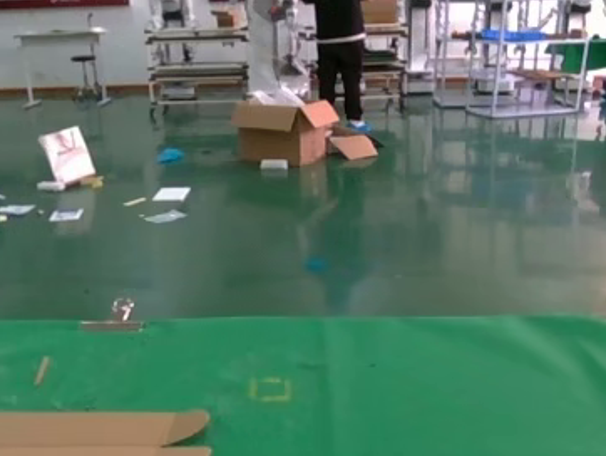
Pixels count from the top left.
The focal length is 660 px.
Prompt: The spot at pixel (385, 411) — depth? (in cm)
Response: Close to 60.1 cm.

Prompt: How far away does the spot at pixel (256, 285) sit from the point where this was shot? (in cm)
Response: Somewhere near 300.6 cm.

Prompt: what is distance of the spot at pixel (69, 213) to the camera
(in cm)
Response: I'd estimate 390.4 cm.

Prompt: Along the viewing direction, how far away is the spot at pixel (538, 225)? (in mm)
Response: I'd say 3754 mm.

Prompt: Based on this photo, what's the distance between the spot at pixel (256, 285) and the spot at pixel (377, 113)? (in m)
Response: The distance is about 3.952 m.

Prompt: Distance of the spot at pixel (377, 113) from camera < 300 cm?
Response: No

